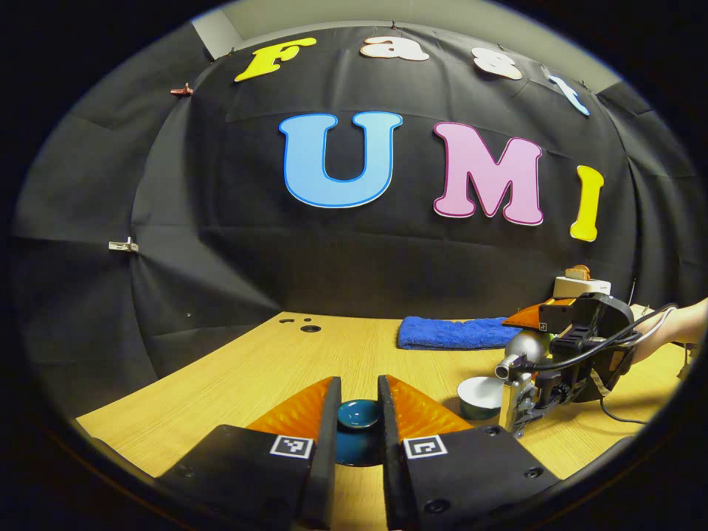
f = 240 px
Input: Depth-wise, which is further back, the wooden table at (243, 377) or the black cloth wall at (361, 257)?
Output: The black cloth wall
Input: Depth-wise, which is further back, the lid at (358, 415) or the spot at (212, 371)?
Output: The spot at (212, 371)
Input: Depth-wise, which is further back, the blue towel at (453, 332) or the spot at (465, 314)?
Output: The spot at (465, 314)
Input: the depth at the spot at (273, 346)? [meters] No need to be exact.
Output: 0.45 meters
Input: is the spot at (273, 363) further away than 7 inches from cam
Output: Yes
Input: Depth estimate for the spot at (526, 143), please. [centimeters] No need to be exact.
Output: 51 centimeters
